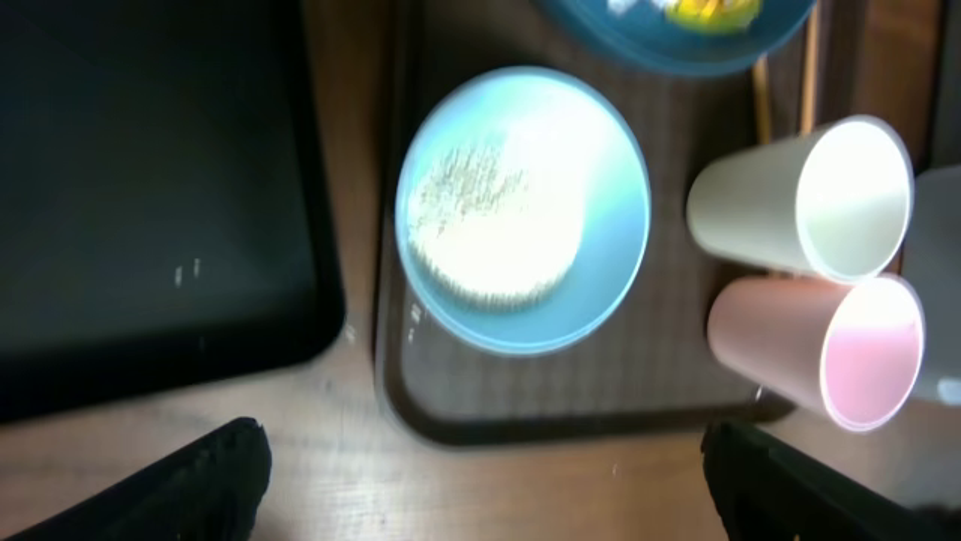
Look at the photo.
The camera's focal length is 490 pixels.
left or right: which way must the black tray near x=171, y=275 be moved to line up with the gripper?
Right

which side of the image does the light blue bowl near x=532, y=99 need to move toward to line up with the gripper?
Left

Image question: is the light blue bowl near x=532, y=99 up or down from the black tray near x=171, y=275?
Up

